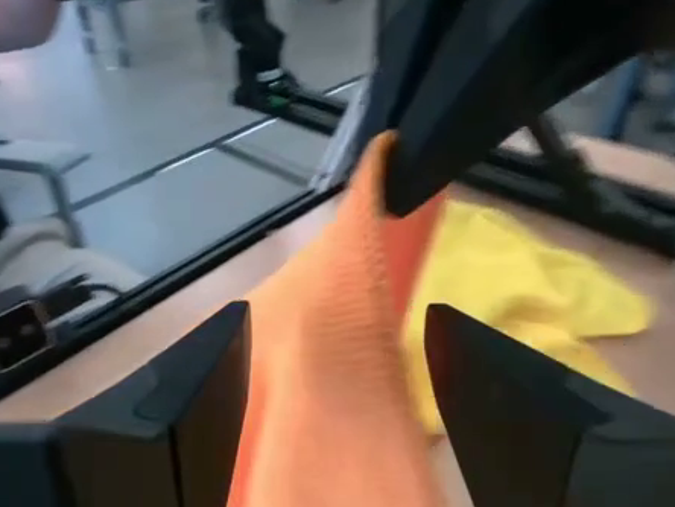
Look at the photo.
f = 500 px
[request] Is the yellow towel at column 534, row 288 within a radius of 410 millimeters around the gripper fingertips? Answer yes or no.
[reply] Yes
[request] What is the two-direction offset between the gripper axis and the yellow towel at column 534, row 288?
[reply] 153 millimeters to the right, 80 millimeters down
